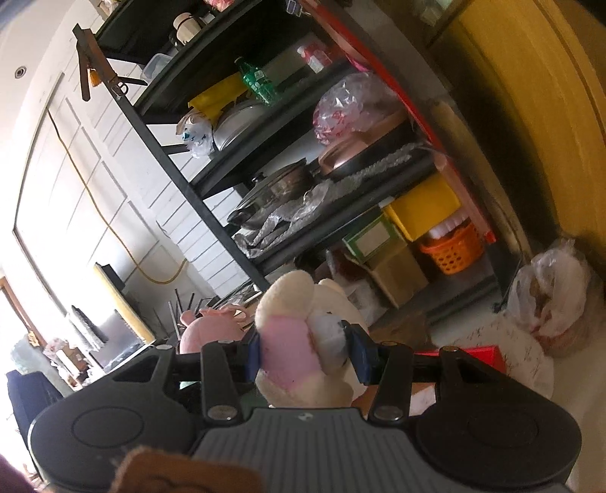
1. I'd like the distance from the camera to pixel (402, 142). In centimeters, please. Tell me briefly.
In this image, the depth of pixel (402, 142) is roughly 54.1 centimetres.
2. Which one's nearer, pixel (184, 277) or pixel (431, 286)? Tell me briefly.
Of pixel (184, 277) and pixel (431, 286), the shallower in depth is pixel (431, 286).
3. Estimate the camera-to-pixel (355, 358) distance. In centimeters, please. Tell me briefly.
The z-distance from the camera to pixel (355, 358) is 10.4 centimetres.
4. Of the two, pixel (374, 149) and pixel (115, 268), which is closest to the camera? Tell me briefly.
Checking pixel (374, 149) against pixel (115, 268), the one with less depth is pixel (374, 149).
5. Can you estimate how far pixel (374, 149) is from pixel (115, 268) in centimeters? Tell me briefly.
The straight-line distance between pixel (115, 268) and pixel (374, 149) is 140.5 centimetres.
